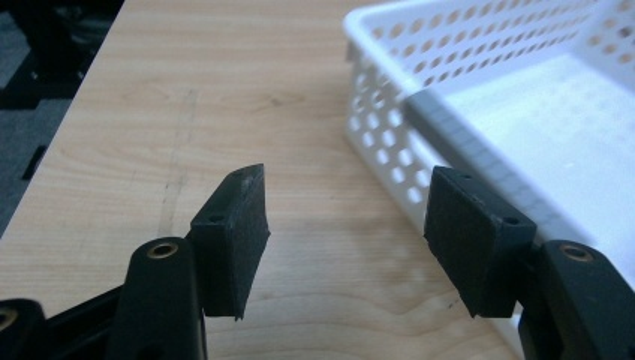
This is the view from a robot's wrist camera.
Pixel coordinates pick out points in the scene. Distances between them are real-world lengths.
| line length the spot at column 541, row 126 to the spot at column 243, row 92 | 23.3 cm |
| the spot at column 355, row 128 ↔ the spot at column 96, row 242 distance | 16.1 cm |
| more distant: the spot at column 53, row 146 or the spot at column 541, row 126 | The spot at column 541, row 126 |
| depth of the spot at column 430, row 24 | 20.1 cm |
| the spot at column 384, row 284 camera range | 16.8 cm |
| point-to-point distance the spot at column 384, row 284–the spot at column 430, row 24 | 15.8 cm |
